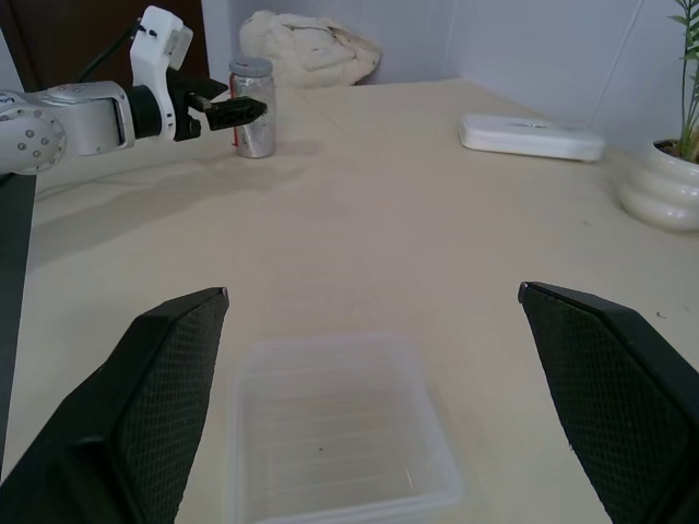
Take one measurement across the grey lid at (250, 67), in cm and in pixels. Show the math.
Real size ≈ 4.7 cm
Edge pixels: (229, 67), (272, 67)
Size in pixels = 272 − 229 = 43 px
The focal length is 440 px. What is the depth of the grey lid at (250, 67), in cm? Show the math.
Distance from the camera = focal length × real size / size in pixels = 440 × 4.7 / 43 = 48.1 cm
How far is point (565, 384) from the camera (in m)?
0.08
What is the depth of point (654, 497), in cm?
6.1
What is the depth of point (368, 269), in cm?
38.3
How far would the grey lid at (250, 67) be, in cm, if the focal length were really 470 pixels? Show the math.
Distance from the camera = focal length × real size / size in pixels = 470 × 4.7 / 43 = 51.4 cm
